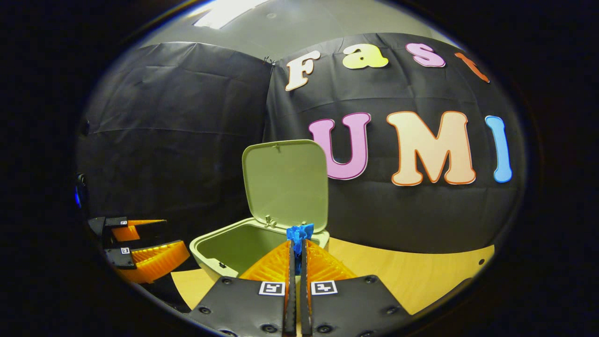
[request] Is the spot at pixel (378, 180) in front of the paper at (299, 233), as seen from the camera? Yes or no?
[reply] No.
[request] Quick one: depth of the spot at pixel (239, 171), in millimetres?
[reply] That's 837 millimeters.
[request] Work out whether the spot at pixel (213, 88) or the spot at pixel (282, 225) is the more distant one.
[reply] The spot at pixel (213, 88) is more distant.
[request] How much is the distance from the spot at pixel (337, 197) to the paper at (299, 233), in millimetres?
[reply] 547 millimeters or so.
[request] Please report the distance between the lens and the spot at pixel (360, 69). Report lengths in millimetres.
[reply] It's 515 millimeters away.
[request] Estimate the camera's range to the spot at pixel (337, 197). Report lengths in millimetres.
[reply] About 655 millimeters from the camera.
